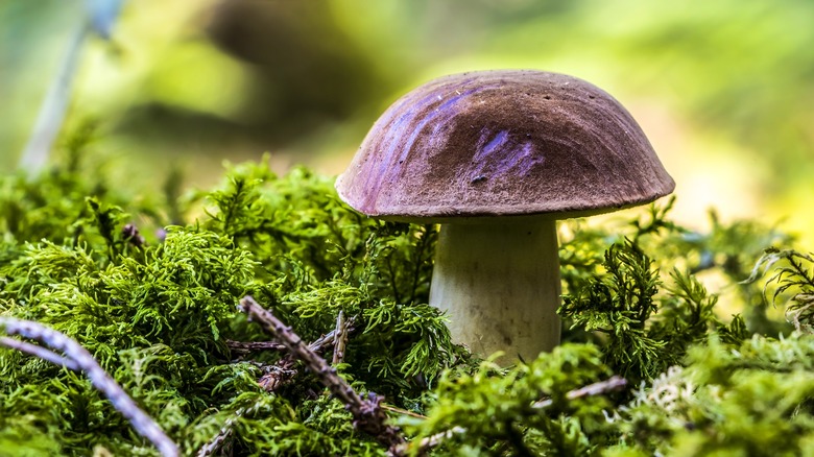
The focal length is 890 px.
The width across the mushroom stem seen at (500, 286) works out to 0.029 meters.
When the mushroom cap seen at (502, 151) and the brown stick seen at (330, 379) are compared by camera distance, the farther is the mushroom cap.
